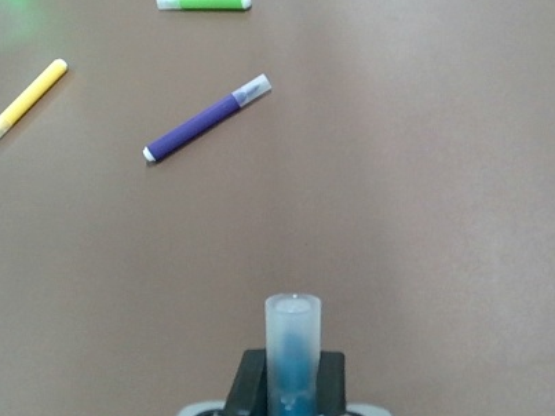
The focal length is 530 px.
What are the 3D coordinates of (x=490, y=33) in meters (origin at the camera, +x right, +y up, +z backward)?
(0.189, 0.154, -0.449)

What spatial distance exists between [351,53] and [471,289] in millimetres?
267

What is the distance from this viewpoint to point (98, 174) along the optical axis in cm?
51.6

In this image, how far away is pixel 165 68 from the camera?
1.912ft

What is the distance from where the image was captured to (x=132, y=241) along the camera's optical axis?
1.478 feet

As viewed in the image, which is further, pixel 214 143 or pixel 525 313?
pixel 214 143

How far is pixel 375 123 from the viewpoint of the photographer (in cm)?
43.5

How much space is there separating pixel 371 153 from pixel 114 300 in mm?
227

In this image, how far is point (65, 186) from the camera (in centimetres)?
52.1

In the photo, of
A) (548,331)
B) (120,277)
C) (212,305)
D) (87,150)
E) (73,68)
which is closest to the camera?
(548,331)

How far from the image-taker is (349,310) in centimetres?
34.7

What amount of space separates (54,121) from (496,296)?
1.593 feet

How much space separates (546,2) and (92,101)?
46.6 centimetres

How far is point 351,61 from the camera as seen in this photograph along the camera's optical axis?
0.488 m

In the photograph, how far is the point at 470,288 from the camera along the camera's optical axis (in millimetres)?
326

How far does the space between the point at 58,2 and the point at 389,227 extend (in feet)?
2.056

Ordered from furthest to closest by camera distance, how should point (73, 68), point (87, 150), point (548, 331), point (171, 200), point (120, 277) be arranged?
point (73, 68)
point (87, 150)
point (171, 200)
point (120, 277)
point (548, 331)

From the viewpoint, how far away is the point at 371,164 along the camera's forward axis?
0.410 m

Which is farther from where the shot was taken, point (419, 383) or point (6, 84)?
point (6, 84)

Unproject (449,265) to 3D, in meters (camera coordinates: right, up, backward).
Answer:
(0.113, -0.037, -0.340)

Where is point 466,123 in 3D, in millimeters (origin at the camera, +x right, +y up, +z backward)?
(147, 66, -402)

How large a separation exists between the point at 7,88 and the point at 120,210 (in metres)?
0.305

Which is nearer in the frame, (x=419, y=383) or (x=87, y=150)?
(x=419, y=383)
